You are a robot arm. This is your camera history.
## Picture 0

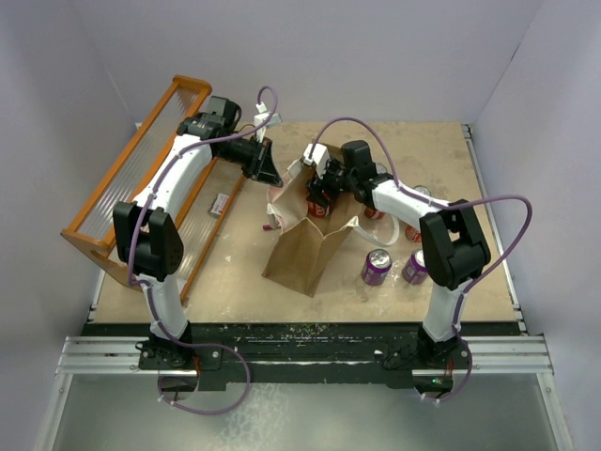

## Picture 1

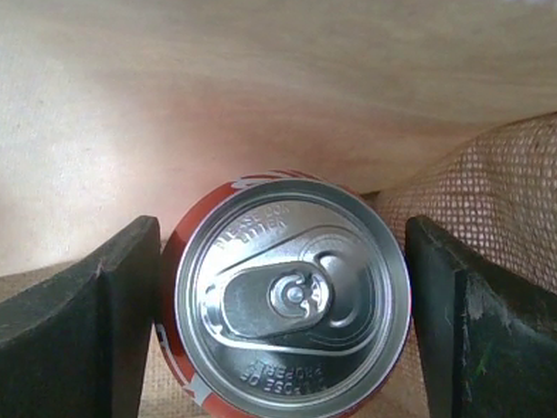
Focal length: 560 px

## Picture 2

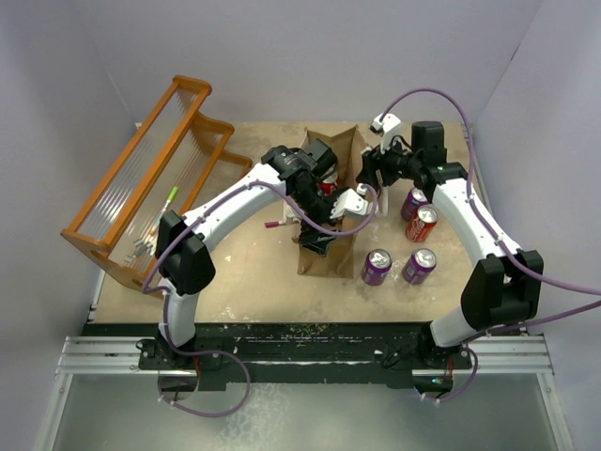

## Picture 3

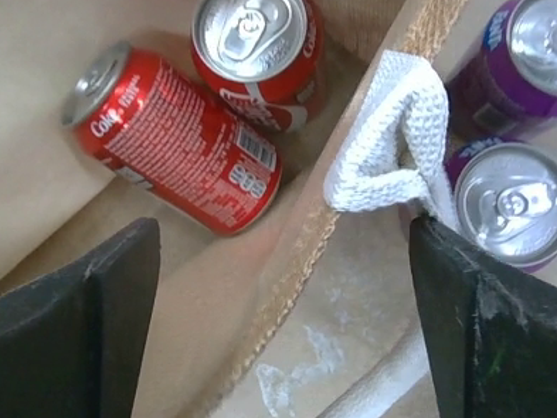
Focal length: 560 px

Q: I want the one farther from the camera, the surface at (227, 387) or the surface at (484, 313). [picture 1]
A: surface at (227, 387)
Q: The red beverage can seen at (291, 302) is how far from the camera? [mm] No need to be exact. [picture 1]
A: 120
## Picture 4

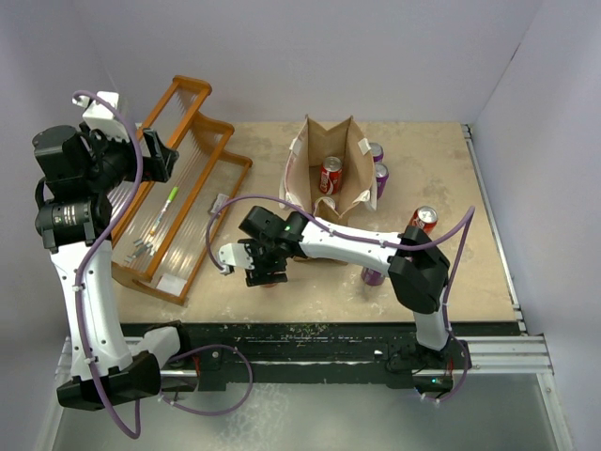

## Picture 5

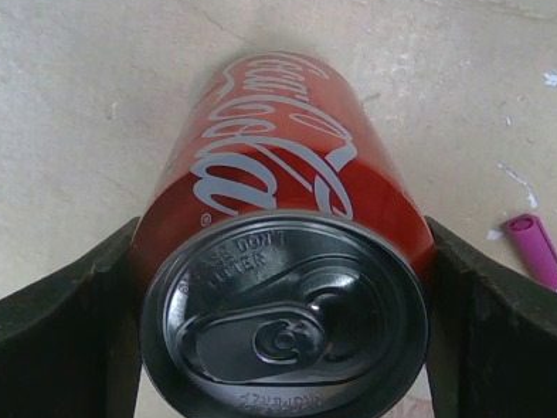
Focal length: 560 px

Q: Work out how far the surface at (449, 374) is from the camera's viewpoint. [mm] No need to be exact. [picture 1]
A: 109
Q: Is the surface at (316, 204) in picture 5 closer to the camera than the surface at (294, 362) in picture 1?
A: yes
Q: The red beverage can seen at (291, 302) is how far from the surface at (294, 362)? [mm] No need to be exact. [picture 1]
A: 13
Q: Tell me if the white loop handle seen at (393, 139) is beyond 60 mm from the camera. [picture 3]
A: yes
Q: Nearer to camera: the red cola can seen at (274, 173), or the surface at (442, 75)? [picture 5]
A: red cola can seen at (274, 173)
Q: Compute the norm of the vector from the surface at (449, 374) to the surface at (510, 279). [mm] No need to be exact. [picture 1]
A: 23
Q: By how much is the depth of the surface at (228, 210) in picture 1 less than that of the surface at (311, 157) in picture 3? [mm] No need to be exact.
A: 232
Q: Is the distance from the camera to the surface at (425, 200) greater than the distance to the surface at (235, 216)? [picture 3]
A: no
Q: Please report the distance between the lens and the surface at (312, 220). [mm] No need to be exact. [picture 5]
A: 96
